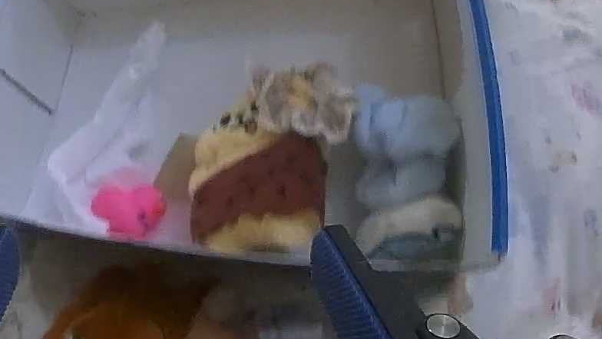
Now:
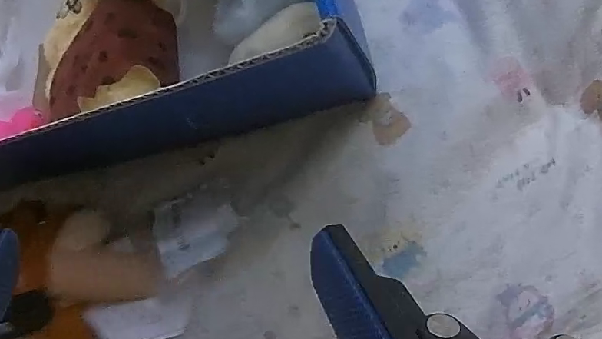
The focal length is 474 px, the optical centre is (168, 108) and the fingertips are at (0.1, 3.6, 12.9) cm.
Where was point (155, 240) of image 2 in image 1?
[256, 327]
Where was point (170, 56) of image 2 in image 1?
[323, 203]
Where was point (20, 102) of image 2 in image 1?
[142, 177]
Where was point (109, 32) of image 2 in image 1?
[289, 171]
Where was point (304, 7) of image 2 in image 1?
[440, 202]
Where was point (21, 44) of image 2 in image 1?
[161, 124]
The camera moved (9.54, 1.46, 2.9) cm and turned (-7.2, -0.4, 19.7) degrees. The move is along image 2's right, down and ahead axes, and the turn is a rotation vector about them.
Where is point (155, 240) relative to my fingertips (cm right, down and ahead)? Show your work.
In image 1: (256, 327)
Lens distortion: too large to triangulate
Depth by eye ≈ 24.3 cm
Right of the camera = (x − centre x) × depth / focal length = (155 − 168) × 24.3 / 474 = -0.7 cm
Down from the camera = (y − centre y) × depth / focal length = (240 − 108) × 24.3 / 474 = 6.8 cm
Offset = (right, down, depth) − fingertips = (-0.7, 6.8, 24.3) − (0.1, 3.6, 12.9) = (-0.8, 3.2, 11.4) cm
Is that point where the fingertips would close? no
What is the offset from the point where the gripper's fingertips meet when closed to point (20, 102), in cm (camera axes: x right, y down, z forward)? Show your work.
In image 1: (142, 177)
Lens distortion: small
With the camera's turn undone = (142, 177) rotated by (7.2, 0.4, -19.7) degrees = (160, 122)
Disparity in x = 160 − 20 = 140 px
Pixels from centre = 160 − 168 = -8 px
Depth = (focal length × move right − pixels from centre × move ahead) / disparity = (474 × 9.54 − (-8) × 2.9) / 140 = (4521.96 − (-23.2)) / 140 = 4545.16 / 140 = 32.5 cm
Right of the camera ≈ -10.5 cm
Down from the camera ≈ -0.4 cm
Offset = (right, down, depth) − fingertips = (-10.5, -0.4, 32.5) − (0.1, 3.6, 12.9) = (-10.6, -4.0, 19.6) cm
Is that point where the fingertips would close? no
